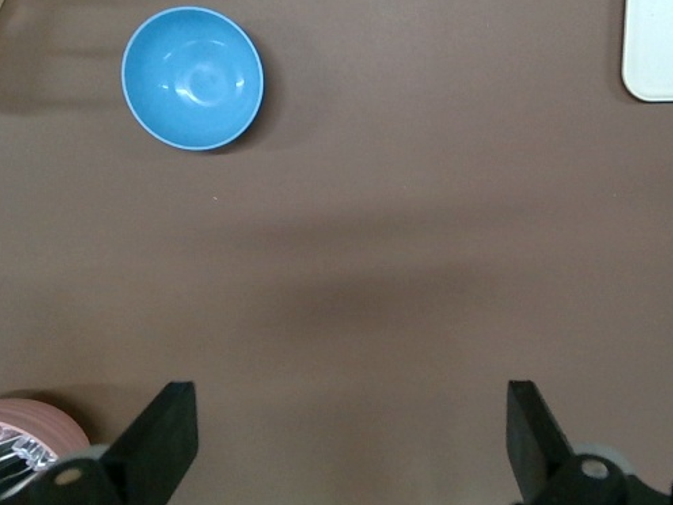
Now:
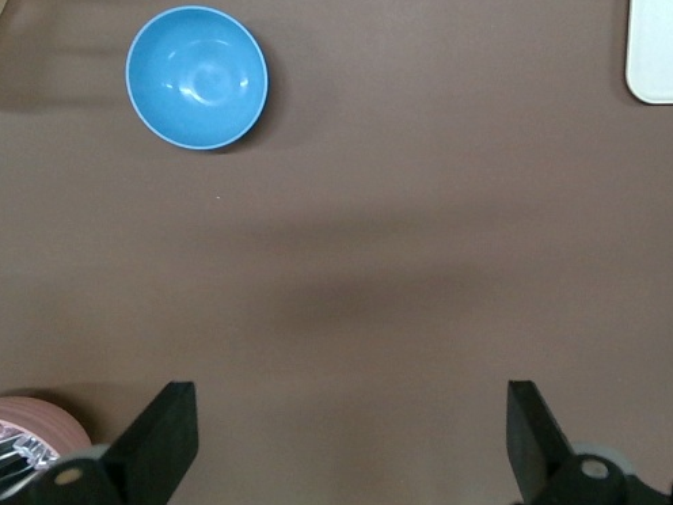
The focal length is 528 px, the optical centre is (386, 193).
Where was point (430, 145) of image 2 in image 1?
[427, 145]
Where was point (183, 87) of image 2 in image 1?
[180, 88]
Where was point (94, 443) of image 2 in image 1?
[93, 444]
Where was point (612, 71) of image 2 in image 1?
[608, 69]
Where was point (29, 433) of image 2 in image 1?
[27, 435]
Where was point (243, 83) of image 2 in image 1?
[239, 83]
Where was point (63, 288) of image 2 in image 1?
[61, 289]
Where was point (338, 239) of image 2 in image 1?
[335, 239]
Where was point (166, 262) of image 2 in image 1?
[163, 263]
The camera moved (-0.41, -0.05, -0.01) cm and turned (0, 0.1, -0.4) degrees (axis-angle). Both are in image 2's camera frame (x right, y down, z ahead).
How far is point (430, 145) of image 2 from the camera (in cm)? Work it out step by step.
In image 1: (427, 145)
Lens distortion: small
Without the rotation = (427, 145) rotated by (0, -0.1, 0.4) degrees = (426, 145)
Shift in x = 426 - 430 = -4 px, too small to triangulate
Estimated depth ≈ 57.0 cm
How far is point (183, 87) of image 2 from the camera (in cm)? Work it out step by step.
In image 1: (180, 88)
Lens distortion: small
Without the rotation = (180, 88) rotated by (0, -0.1, 0.4) degrees = (180, 86)
Shift in x = 180 - 183 = -3 px, too small to triangulate
Estimated depth ≈ 54.3 cm
